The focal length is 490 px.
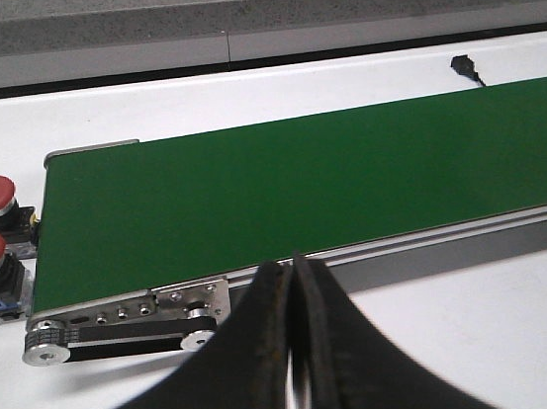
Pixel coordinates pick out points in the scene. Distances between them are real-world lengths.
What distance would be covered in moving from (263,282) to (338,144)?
1.133 ft

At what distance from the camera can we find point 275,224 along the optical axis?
37.7 cm

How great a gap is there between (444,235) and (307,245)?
11.0cm

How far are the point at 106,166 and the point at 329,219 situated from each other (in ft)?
0.64

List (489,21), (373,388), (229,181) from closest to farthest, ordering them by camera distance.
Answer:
(373,388) < (229,181) < (489,21)

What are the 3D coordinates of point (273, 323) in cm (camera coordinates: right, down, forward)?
(0.0, 2.0, 8.2)

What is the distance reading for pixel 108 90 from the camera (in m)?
0.59

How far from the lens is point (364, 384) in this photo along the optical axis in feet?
0.21

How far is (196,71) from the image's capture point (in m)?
0.62

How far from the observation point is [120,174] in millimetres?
412

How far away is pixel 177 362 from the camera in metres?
0.38

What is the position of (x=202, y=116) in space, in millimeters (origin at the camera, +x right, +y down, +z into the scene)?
(-82, -103, 563)

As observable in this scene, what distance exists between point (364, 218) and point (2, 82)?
0.46 metres

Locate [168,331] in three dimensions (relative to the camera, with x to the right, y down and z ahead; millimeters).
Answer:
(-72, 87, 343)

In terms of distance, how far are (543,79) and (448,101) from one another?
0.12m

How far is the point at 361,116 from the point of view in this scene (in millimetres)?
457

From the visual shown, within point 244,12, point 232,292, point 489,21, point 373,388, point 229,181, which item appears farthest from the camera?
point 489,21

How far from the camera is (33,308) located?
33.3 cm

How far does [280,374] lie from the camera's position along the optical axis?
6.7 cm

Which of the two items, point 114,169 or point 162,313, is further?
point 114,169

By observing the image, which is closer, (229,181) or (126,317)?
(126,317)

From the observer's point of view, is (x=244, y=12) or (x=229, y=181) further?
(x=244, y=12)

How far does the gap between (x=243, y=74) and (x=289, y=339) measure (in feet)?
1.81
